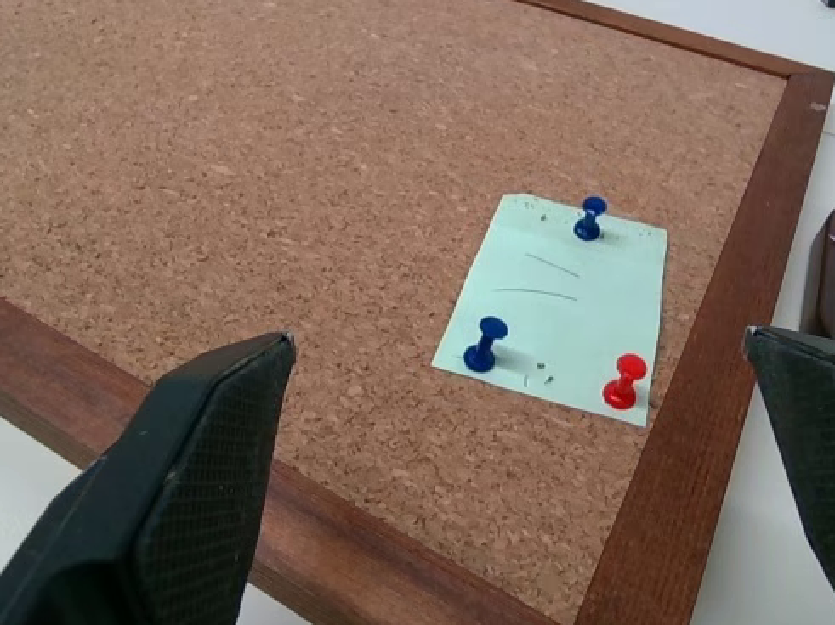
gripper opening for the green note = 5 cm
